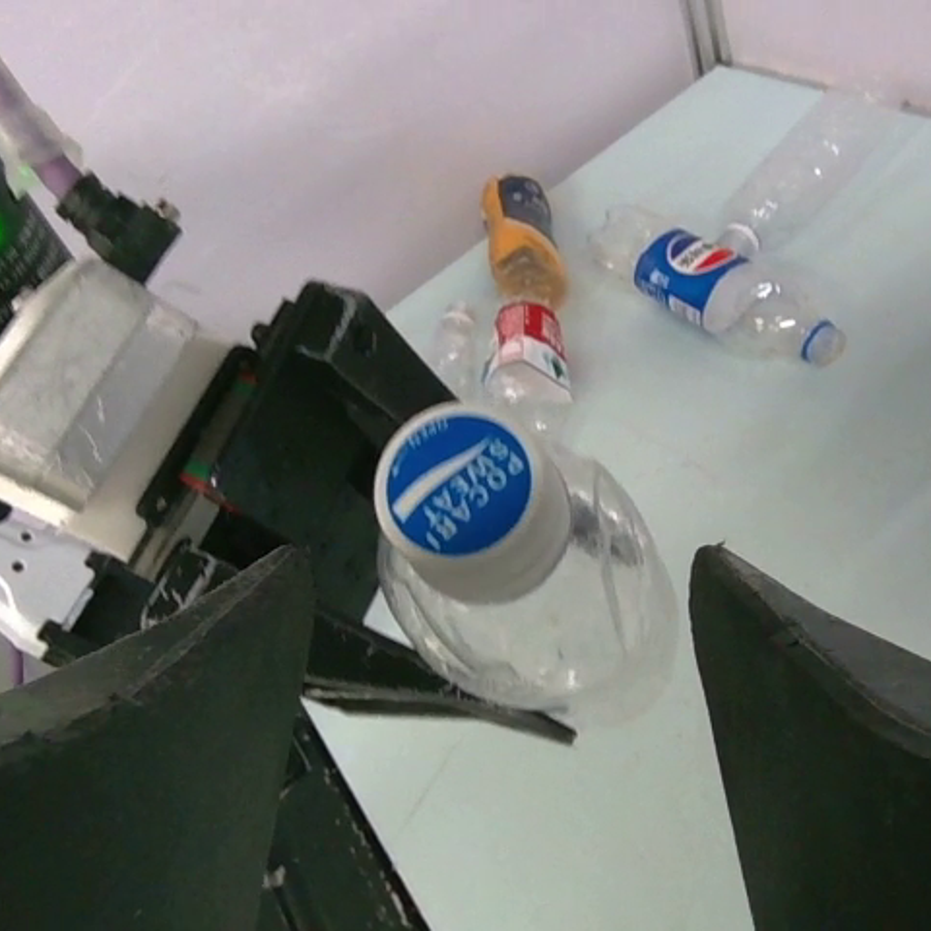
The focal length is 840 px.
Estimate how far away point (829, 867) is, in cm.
8.6
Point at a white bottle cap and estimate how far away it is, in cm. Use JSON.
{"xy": [468, 480], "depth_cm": 13.3}
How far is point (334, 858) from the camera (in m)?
0.490
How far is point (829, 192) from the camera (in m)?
0.697
